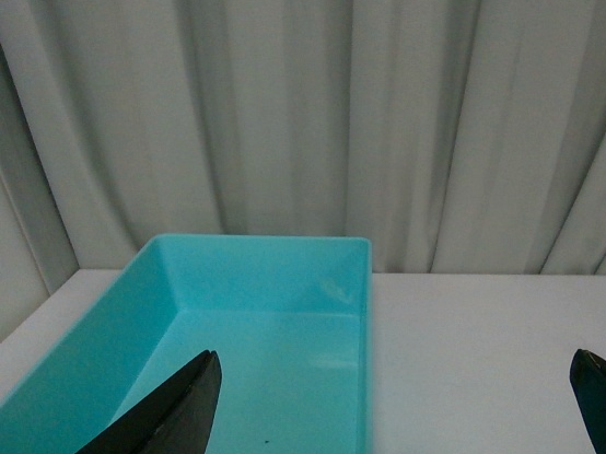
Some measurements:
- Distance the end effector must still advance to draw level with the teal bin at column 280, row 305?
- 13.8 in.
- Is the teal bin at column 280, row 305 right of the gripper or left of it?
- Left.
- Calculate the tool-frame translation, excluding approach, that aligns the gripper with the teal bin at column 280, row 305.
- 3.6 in left, 9.4 in down.
